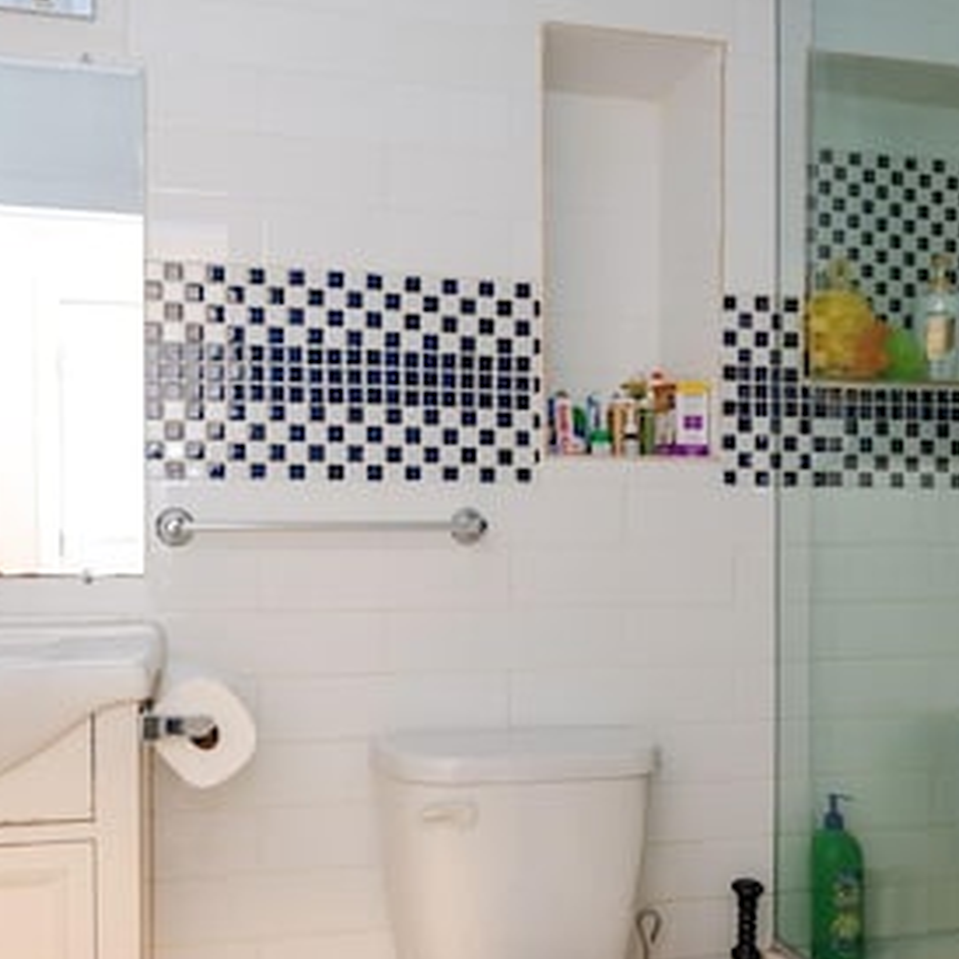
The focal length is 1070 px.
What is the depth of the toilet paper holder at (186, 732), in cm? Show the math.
Edges: (142, 727), (220, 734)
Physical size ≈ 10.6 cm
Size in the image = √((220 − 142)² + (734 − 727)²) = 78 px
Depth = focal length × physical size ÷ size in the image = 1070 × 10.6 ÷ 78 = 145.4 cm
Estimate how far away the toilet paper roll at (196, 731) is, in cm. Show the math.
Edges: (203, 674), (203, 790)
Physical size ≈ 15.8 cm
Size in the image = 790 − 674 = 116 px
Depth = focal length × physical size ÷ size in the image = 1070 × 15.8 ÷ 116 = 145.7 cm
